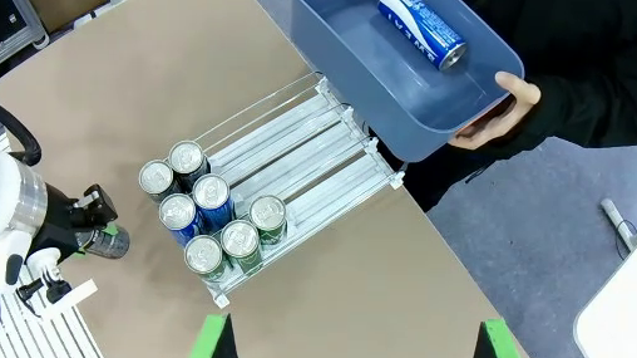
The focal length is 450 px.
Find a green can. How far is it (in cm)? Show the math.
Location: (267, 210)
Edges: (252, 221), (286, 221)
Span in pixels = 286 - 252 = 34 px
True span: about 4.6 cm
Distance = focal length * true span / span in pixels = 450 * 4.6 / 34 = 60.9 cm
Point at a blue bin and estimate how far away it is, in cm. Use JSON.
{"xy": [440, 106], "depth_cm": 60.7}
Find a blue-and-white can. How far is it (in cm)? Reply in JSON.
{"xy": [426, 30], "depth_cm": 58.1}
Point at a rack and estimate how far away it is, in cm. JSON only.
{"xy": [295, 147], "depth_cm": 79.3}
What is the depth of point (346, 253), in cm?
75.1
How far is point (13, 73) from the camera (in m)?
0.765
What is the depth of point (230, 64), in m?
0.834
